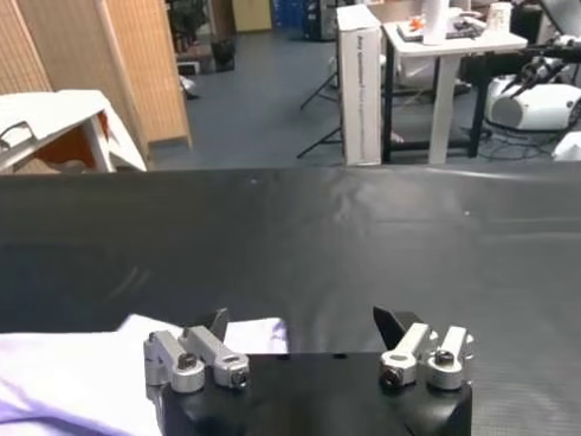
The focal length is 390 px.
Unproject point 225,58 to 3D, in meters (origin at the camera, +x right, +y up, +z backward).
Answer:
(-0.807, 1.966, -4.819)

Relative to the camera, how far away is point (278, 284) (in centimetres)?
38.9

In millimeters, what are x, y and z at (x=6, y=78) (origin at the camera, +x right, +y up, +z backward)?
(-1573, 769, -2118)

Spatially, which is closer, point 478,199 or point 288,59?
point 478,199

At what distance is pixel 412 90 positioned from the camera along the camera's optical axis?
10.978 feet

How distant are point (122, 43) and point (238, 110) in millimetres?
1391

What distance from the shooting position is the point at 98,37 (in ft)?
6.57

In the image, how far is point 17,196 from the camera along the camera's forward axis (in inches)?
24.14

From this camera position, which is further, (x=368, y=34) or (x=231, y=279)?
(x=368, y=34)

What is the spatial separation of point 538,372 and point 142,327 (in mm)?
327

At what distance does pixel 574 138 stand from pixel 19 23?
110.24 inches

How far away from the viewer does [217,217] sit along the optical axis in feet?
1.66

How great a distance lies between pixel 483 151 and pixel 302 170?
208.1 cm

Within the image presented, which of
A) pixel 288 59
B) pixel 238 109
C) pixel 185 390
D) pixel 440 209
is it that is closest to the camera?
pixel 185 390

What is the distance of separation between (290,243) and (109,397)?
23.2 centimetres

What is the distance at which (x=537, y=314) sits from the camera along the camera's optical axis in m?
0.33

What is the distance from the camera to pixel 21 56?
6.903ft

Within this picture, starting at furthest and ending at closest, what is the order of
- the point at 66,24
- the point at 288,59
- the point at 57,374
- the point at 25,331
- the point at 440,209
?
the point at 288,59 > the point at 66,24 > the point at 440,209 > the point at 25,331 > the point at 57,374

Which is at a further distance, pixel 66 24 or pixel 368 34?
pixel 66 24

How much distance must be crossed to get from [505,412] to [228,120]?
3.21 m

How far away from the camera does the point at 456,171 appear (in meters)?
0.54

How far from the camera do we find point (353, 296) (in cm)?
36.5

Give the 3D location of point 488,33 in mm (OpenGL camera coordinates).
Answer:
(594, 553, -1179)
